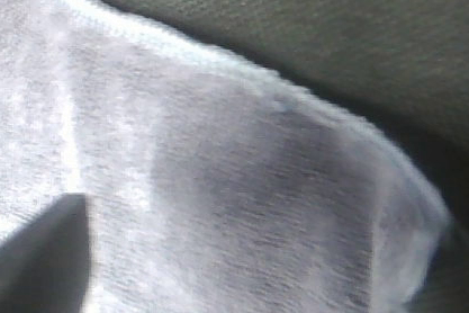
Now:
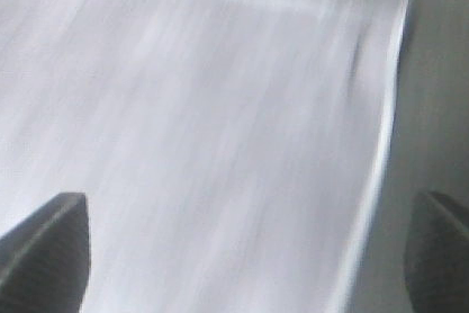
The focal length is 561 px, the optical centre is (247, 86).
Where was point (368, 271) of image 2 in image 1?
out of view
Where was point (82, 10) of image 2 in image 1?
out of view
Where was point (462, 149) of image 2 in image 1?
out of view
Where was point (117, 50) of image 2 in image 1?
out of view
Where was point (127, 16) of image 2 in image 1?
out of view
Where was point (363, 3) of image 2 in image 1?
out of view
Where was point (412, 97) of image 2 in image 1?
out of view
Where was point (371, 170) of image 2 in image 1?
out of view
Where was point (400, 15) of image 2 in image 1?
out of view
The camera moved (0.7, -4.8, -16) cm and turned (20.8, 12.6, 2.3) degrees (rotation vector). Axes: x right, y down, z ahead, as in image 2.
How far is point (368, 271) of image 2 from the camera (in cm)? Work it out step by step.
In image 1: out of view, so can't triangulate
Depth by eye ≈ 26.8 cm
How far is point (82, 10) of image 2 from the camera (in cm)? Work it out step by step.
In image 1: out of view, so can't triangulate
Depth by eye ≈ 31.7 cm
